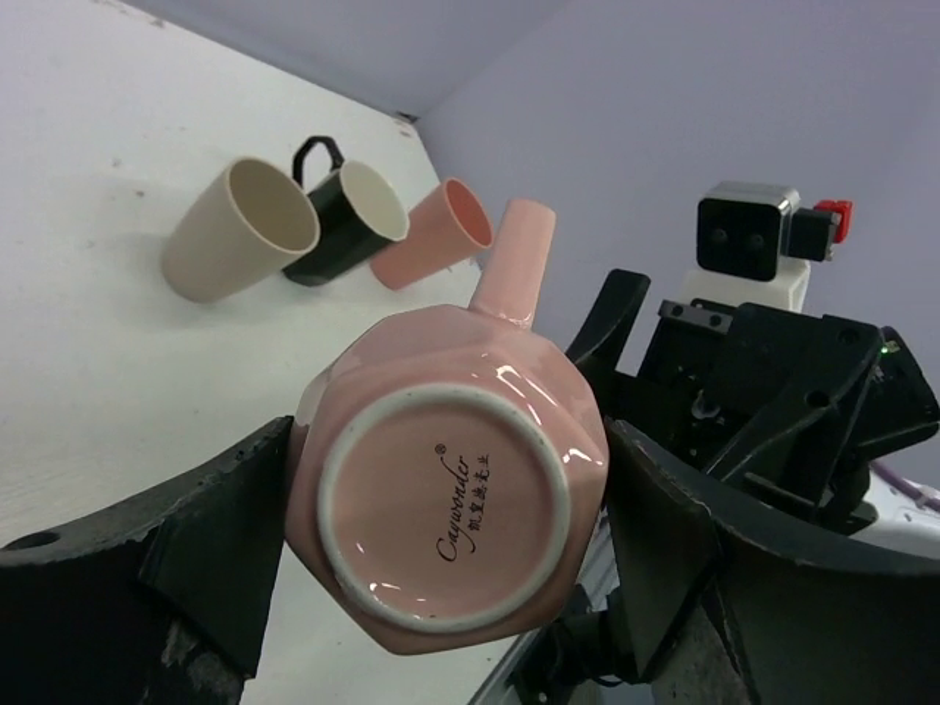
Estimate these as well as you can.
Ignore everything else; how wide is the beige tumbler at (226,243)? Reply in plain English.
To grasp the beige tumbler at (226,243), the gripper must open about 0.068 metres.
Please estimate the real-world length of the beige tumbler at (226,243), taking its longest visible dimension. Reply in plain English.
The actual length of the beige tumbler at (226,243) is close to 0.120 metres.
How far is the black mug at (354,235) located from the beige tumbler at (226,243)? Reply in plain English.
In the real scene, the black mug at (354,235) and the beige tumbler at (226,243) are separated by 0.126 metres, point to point.
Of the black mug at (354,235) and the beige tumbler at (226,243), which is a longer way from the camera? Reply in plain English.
Of the two, the black mug at (354,235) and the beige tumbler at (226,243), the farther is the black mug.
